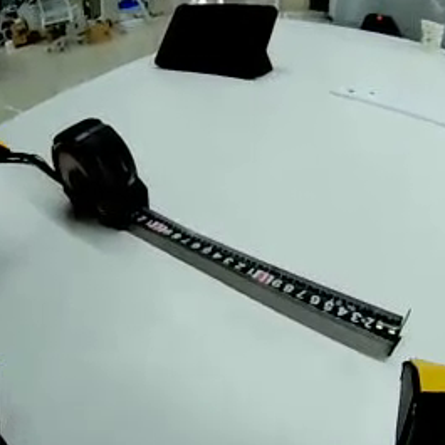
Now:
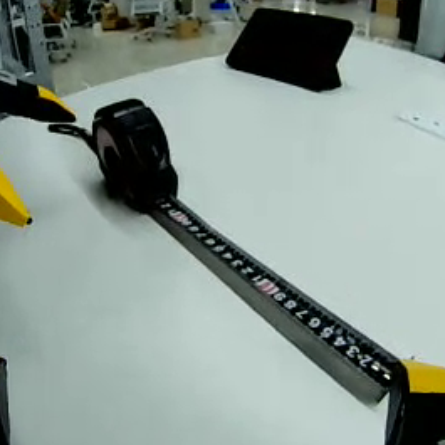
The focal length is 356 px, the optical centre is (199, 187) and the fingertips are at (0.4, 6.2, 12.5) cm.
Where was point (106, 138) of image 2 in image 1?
[70, 162]
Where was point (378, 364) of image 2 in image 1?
[381, 323]
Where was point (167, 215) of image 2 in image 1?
[145, 228]
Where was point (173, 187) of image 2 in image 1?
[145, 199]
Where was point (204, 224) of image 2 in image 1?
[184, 229]
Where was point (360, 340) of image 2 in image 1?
[359, 305]
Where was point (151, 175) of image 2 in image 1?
[123, 191]
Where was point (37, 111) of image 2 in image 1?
out of view
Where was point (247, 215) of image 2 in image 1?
[223, 211]
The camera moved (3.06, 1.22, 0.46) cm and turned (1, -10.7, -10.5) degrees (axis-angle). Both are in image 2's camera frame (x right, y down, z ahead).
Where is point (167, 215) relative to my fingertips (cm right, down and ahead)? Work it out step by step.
Match in image 1: (145, 228)
Lens distortion: small
With the camera's turn undone = (145, 228) rotated by (-1, 10.7, 10.5) degrees = (204, 229)
Shift in x = 204 - 167 = 37 px
Pixels from centre = 204 - 199 = 5 px
Depth = (focal length · move right - pixels from centre · move ahead) / shift = (356 · 3.06 - 5 · 0.46) / 37 = (1089.36 - 2.3) / 37 = 1087.06 / 37 = 29.4 cm
Right of the camera = (x - centre x) · depth / focal length = (167 - 199) · 29.4 / 356 = -2.6 cm
Down from the camera = (y - centre y) · depth / focal length = (215 - 187) · 29.4 / 356 = 2.3 cm
From the fingertips = (right, down, depth) - fingertips = (-2.6, 2.3, 29.4) - (0.4, 6.2, 12.5) = (-3.0, -3.9, 16.9) cm
Between the fingers? no
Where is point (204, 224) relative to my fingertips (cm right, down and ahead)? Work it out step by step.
Match in image 1: (184, 229)
Lens distortion: small
With the camera's turn undone = (184, 229) rotated by (-1, 10.7, 10.5) degrees = (242, 238)
Shift in x = 242 - 204 = 38 px
Pixels from centre = 242 - 199 = 43 px
Depth = (focal length · move right - pixels from centre · move ahead) / shift = (356 · 3.06 - 43 · 0.46) / 38 = (1089.36 - 19.78) / 38 = 1069.58 / 38 = 28.1 cm
Right of the camera = (x - centre x) · depth / focal length = (204 - 199) · 28.1 / 356 = 0.4 cm
Down from the camera = (y - centre y) · depth / focal length = (224 - 187) · 28.1 / 356 = 2.9 cm
From the fingertips = (right, down, depth) - fingertips = (0.4, 2.9, 28.1) - (0.4, 6.2, 12.5) = (0.0, -3.3, 15.6) cm
Between the fingers? no
